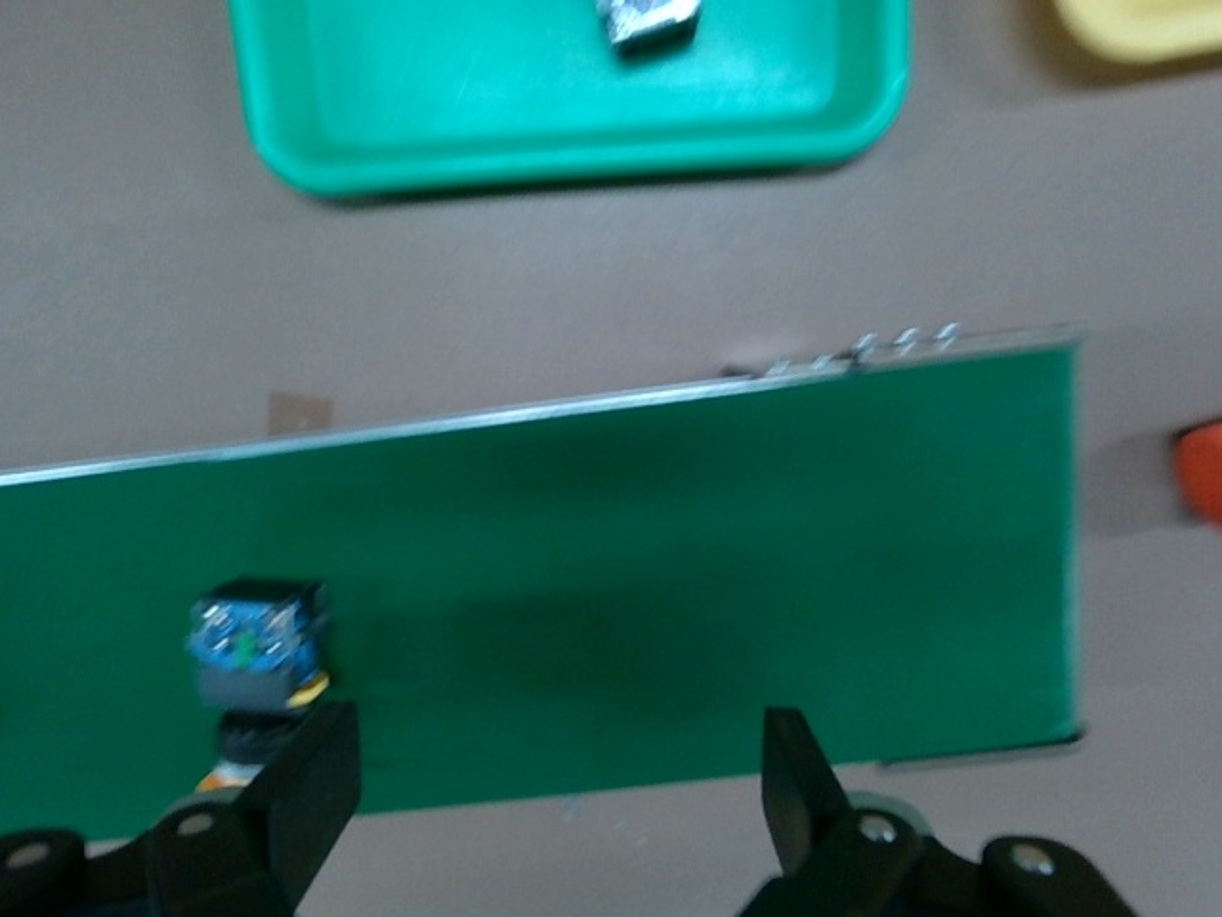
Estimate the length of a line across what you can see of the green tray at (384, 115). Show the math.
Real span ≈ 25.3 cm
Edge pixels: (241, 99), (904, 99)
Span in the image = 904 − 241 = 663 px
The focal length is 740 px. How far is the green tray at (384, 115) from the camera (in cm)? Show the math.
Distance from the camera = focal length × real span / span in the image = 740 × 25.3 / 663 = 28.2 cm
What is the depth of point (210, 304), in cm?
32.1
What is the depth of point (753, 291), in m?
0.31
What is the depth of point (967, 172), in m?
0.30
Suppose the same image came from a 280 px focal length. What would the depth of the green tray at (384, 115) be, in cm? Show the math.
Distance from the camera = focal length × real span / span in the image = 280 × 25.3 / 663 = 10.7 cm
